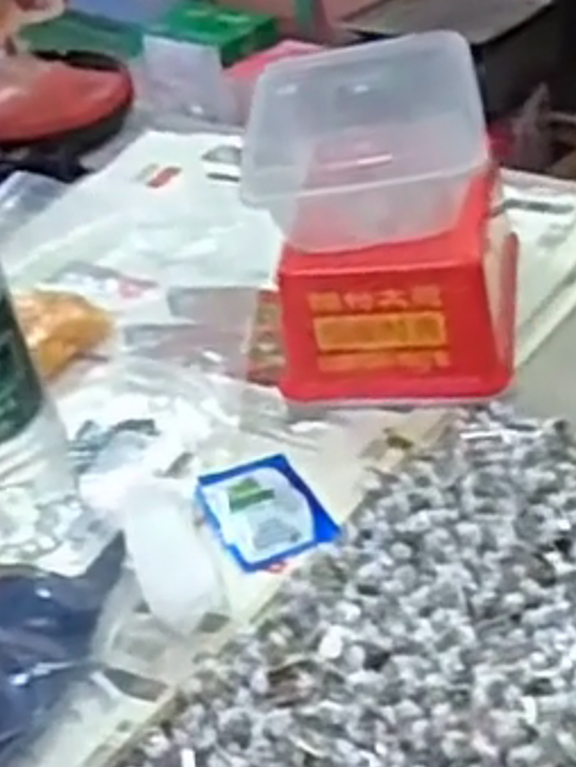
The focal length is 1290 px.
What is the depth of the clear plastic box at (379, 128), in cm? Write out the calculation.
Edges: (242, 145), (490, 145)
Physical size ≈ 12.5 cm
Size in the image = 490 - 242 = 248 px
Distance from the camera = focal length · physical size / size in the image = 1290 · 12.5 / 248 = 65.0 cm
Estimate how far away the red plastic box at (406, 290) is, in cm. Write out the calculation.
Edges: (276, 282), (517, 282)
Physical size ≈ 12.1 cm
Size in the image = 517 - 276 = 241 px
Distance from the camera = focal length · physical size / size in the image = 1290 · 12.1 / 241 = 64.8 cm
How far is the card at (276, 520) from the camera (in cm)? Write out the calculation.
Edges: (215, 535), (312, 488)
Physical size ≈ 4.7 cm
Size in the image = √((312 - 215)² + (535 - 488)²) = 108 px
Distance from the camera = focal length · physical size / size in the image = 1290 · 4.7 / 108 = 56.1 cm
